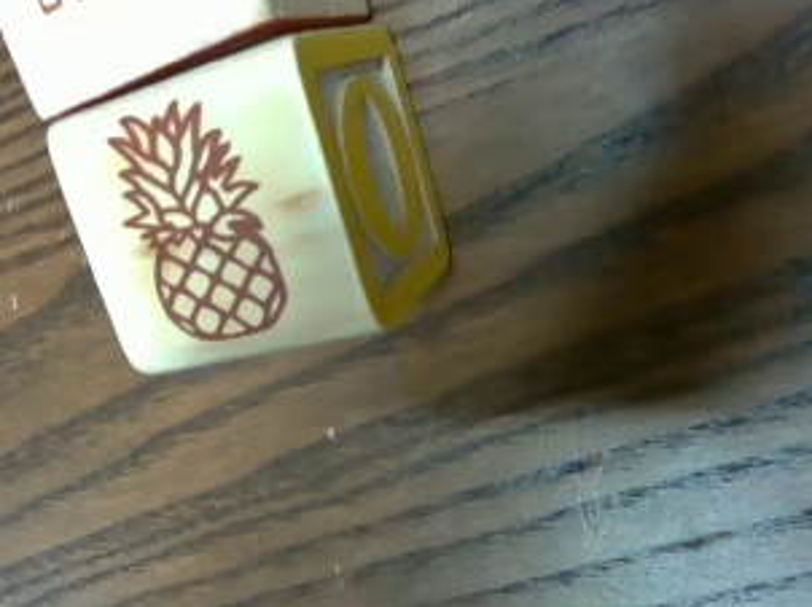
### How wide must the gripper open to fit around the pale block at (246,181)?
Around 2.9 centimetres across.

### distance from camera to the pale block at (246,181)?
It's 8.6 centimetres away.

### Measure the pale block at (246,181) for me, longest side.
4.1 centimetres end to end.

